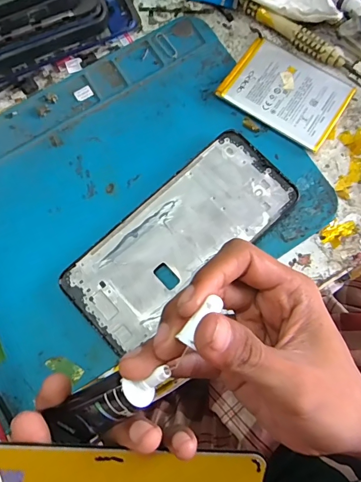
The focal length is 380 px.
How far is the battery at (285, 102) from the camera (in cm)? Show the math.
Edges: (236, 63), (336, 122)
Real size ≈ 8.6 cm
Size in the image = √((336 − 236)² + (122 − 63)²) = 116 px
Depth = focal length × real size / size in the image = 380 × 8.6 / 116 = 28.2 cm
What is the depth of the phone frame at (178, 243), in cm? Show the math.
Edges: (89, 320), (269, 162)
Real size ≈ 16.3 cm
Size in the image = √((269 − 89)² + (320 − 162)²) = 240 px
Depth = focal length × real size / size in the image = 380 × 16.3 / 240 = 25.8 cm
